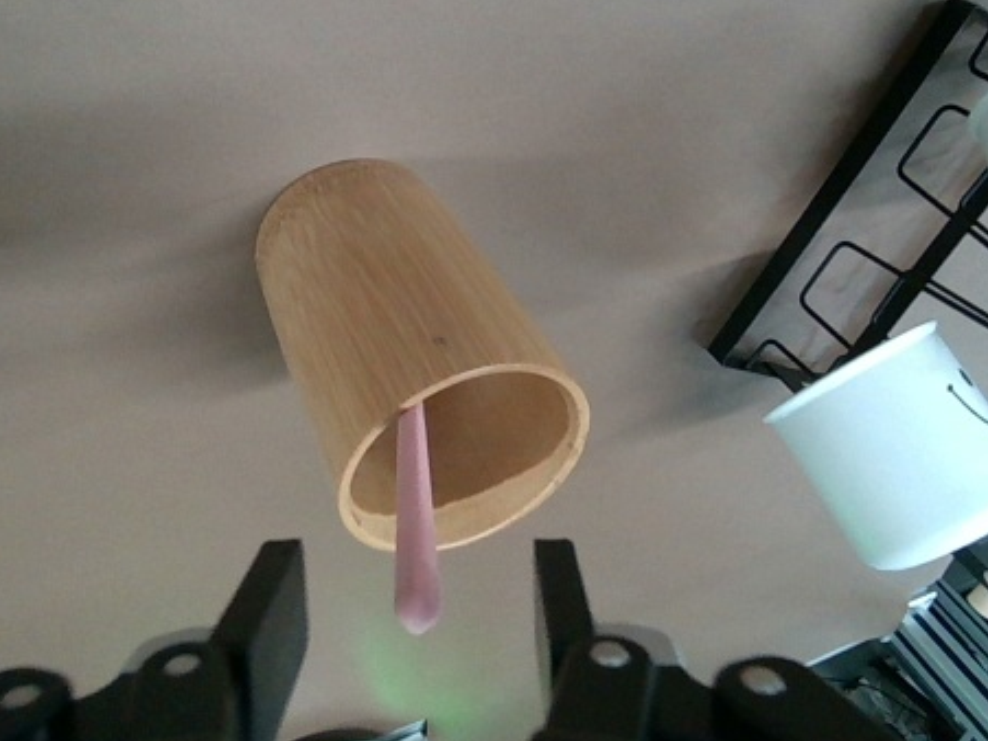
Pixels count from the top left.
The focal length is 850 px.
The distance from the camera to the pale pink chopstick at (410, 516) is 17.6 cm.
For the brown cylinder at (408, 356), the width is 7.4 cm.
The span of the brown cylinder at (408, 356) along its longest direction is 14.2 cm.
Measured from the camera, the brown cylinder at (408, 356) is 23.9 cm away.
